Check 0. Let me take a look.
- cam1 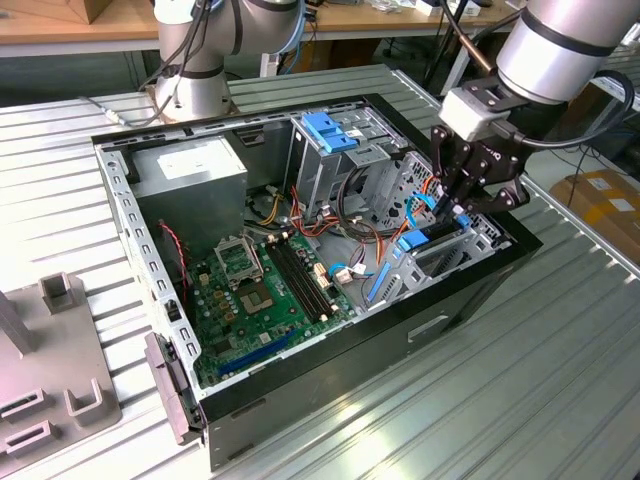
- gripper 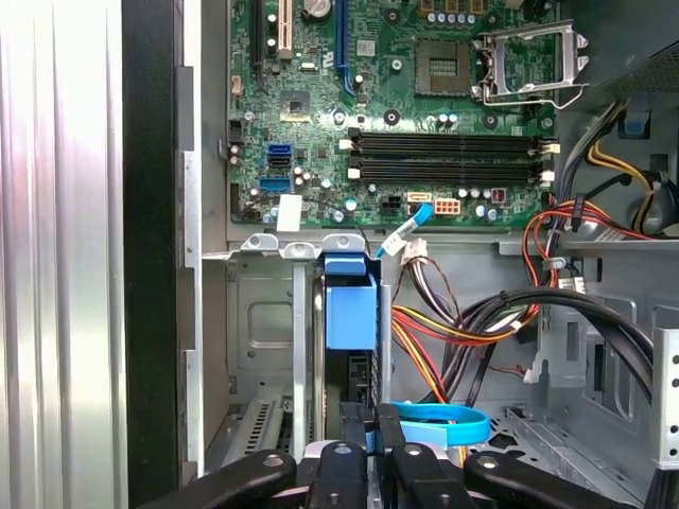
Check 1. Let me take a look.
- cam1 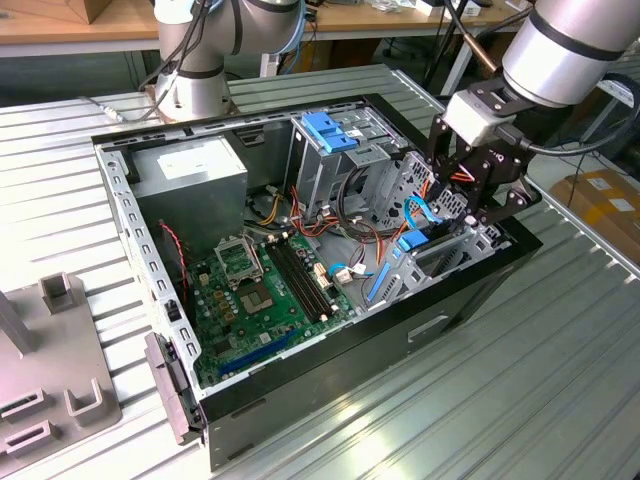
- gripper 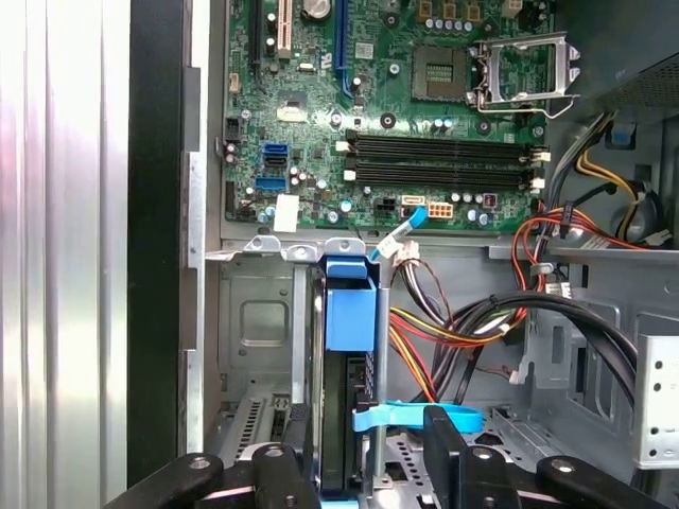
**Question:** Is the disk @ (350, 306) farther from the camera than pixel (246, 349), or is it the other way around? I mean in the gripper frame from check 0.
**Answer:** Pixel (246, 349) lies farther out.

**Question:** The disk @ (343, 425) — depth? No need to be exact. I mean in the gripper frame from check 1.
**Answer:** Roughly 18cm from the viewpoint.

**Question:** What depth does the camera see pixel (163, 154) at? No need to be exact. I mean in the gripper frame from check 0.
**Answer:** The camera is 15cm from pixel (163, 154).

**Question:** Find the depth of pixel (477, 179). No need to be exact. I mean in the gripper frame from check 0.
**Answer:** Somewhere near 31cm.

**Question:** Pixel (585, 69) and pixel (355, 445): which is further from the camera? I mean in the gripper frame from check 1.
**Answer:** Farther: pixel (585, 69)

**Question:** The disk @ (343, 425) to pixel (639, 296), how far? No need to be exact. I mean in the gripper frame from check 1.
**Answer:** I get 18cm.

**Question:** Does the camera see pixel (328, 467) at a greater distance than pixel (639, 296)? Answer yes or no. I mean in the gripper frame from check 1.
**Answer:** No.

